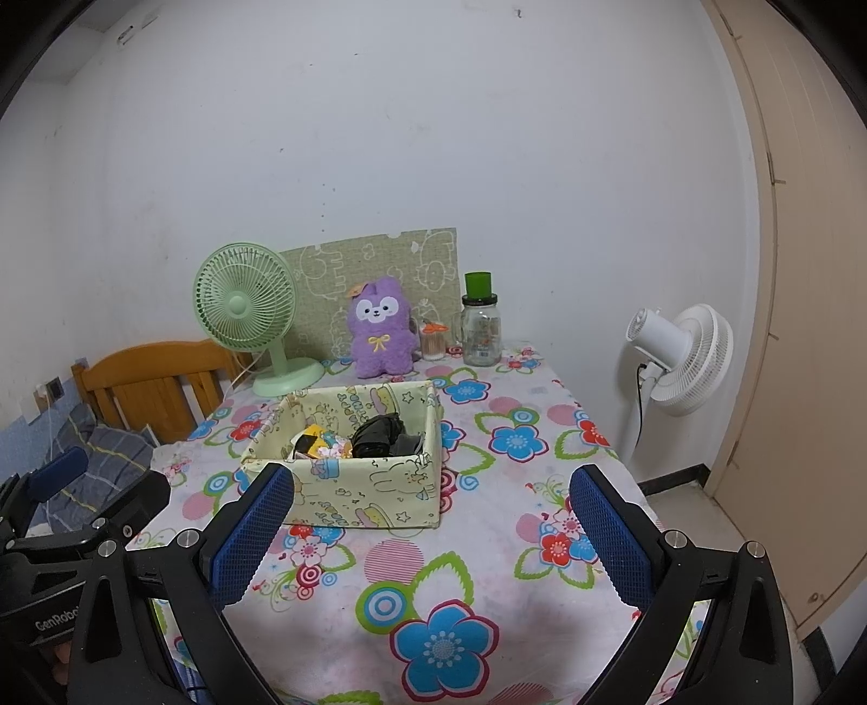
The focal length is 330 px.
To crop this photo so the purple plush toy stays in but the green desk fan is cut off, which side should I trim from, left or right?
left

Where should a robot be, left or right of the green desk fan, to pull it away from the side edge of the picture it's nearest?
right

